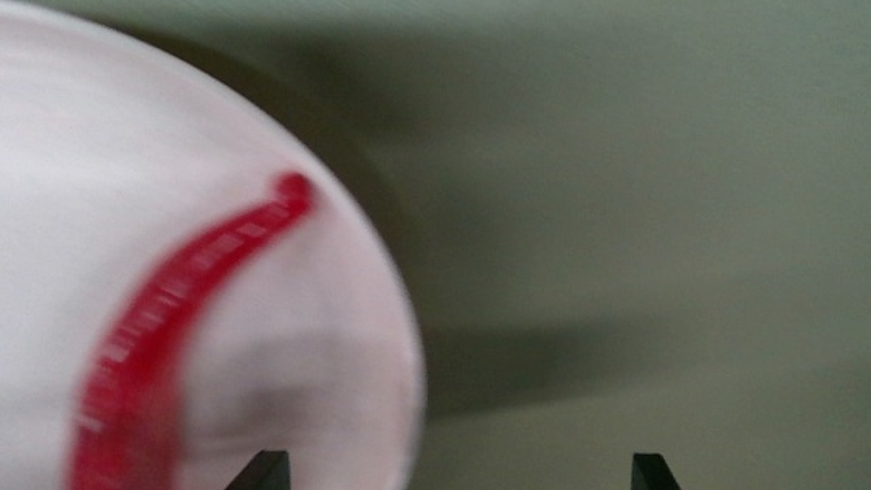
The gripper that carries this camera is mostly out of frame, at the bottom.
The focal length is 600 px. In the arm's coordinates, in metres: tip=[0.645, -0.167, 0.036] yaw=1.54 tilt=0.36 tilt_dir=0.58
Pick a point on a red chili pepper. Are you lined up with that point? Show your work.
Red chili pepper: at (155, 343)
Where the gripper would land: (443, 378)
Gap right in the picture ~ -0.080 m
Gap up in the picture ~ 0.032 m
Picture right, in the arm's axes = (cos(yaw), sin(yaw)) = (cos(1.54), sin(1.54)) = (0.031, 1.000)
Picture up, in the arm's axes = (-sin(yaw), cos(yaw)) = (-1.000, 0.031)
Move = gap right * picture right + gap up * picture up = -0.080 * (0.031, 1.000) + 0.032 * (-1.000, 0.031) = (-0.034, -0.079) m
Target = tip + move = (0.645, -0.167) + (-0.034, -0.079) = (0.611, -0.246) m
Length of the move = sqrt((-0.034)**2 + (-0.079)**2) = 0.086 m
Lined up (within 0.02 m)? 0.086 >= 0.02, so no
